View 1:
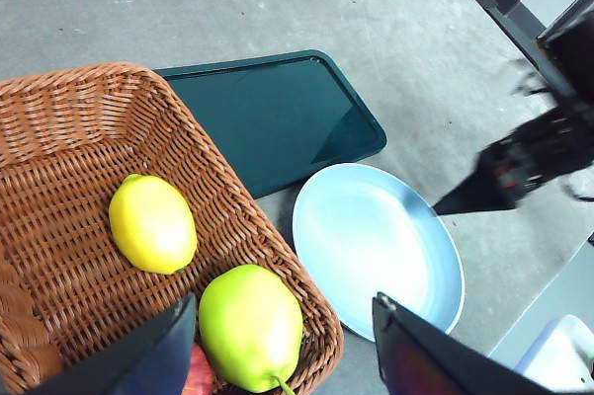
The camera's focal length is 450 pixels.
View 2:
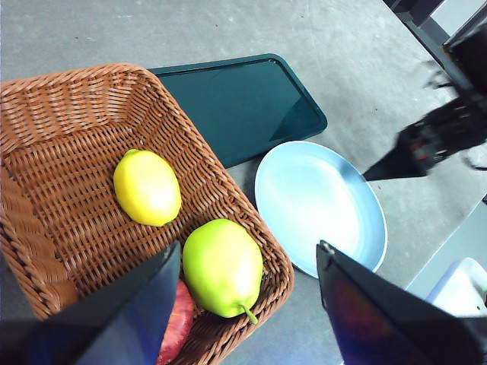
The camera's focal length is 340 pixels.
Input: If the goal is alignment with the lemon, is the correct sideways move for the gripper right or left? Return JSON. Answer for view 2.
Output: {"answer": "left"}
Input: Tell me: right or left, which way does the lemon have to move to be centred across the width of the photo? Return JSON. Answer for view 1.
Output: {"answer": "right"}
